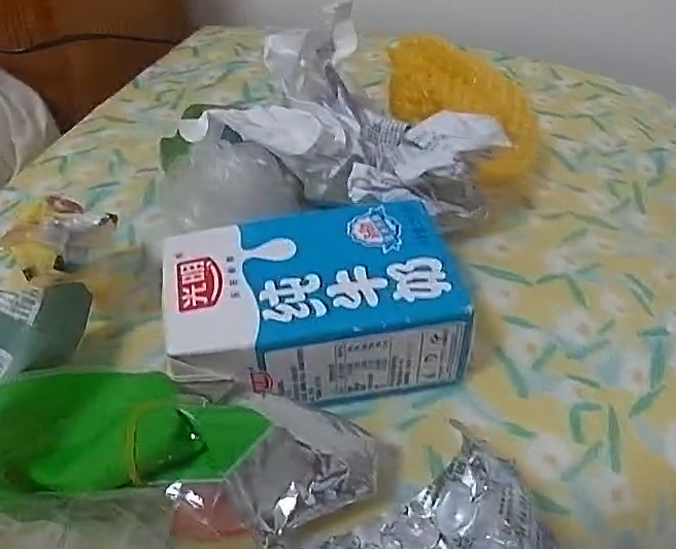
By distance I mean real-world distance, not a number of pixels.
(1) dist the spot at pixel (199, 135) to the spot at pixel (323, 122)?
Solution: I'd say 57 mm.
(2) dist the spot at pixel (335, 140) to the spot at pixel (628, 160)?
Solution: I'd say 192 mm.
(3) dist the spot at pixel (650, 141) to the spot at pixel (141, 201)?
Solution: I'd say 315 mm.
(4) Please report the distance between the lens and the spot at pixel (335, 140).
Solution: It's about 280 mm away.
